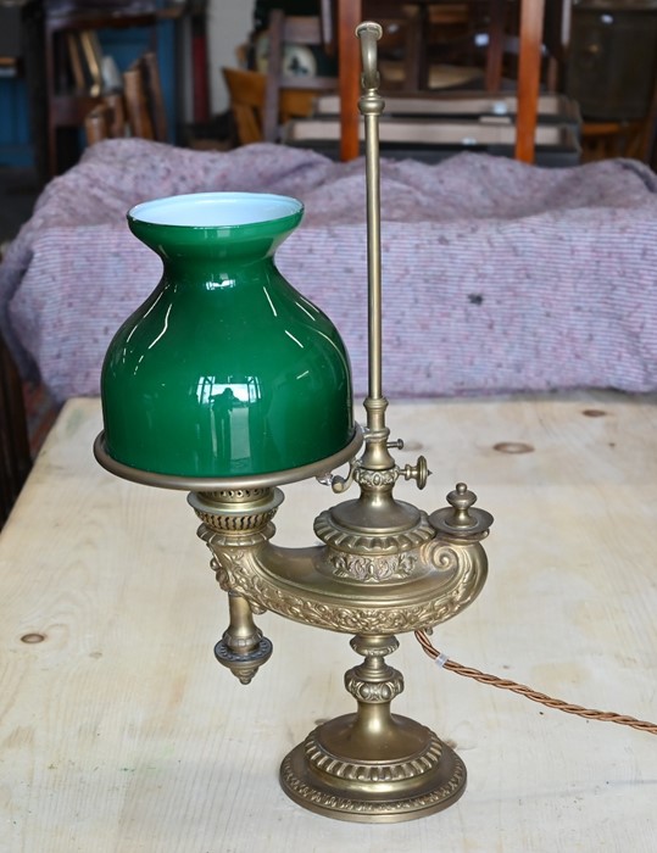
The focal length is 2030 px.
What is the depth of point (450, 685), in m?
1.718
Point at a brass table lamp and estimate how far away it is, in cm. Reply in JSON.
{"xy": [272, 444], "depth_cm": 135.7}
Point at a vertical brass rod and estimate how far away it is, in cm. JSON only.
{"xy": [371, 138], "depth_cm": 139.0}
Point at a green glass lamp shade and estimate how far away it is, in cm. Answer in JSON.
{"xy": [223, 349], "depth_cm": 135.3}
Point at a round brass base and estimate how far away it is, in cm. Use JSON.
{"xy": [373, 778], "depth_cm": 152.3}
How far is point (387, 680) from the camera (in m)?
1.515
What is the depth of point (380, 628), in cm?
145.2
